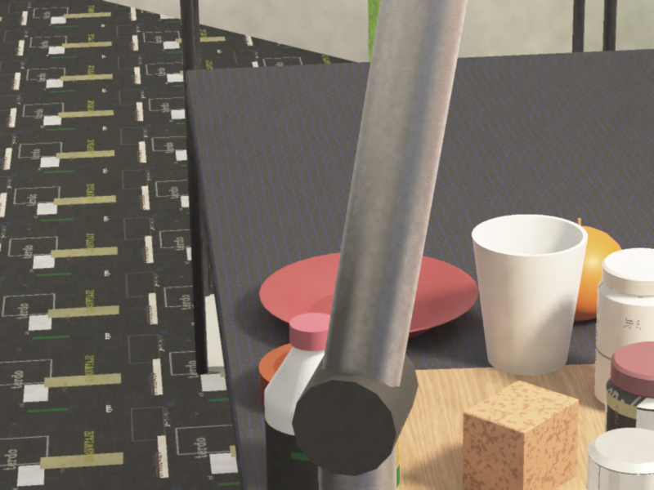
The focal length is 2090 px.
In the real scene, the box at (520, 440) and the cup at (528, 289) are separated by 0.20m, point to point.
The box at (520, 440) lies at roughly 1.38m from the camera.
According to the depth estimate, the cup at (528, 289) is 1.56m from the camera.
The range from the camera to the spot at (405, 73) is 1.10m.
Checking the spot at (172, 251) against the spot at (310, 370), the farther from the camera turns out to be the spot at (172, 251).
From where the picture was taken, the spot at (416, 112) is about 1.11m away.
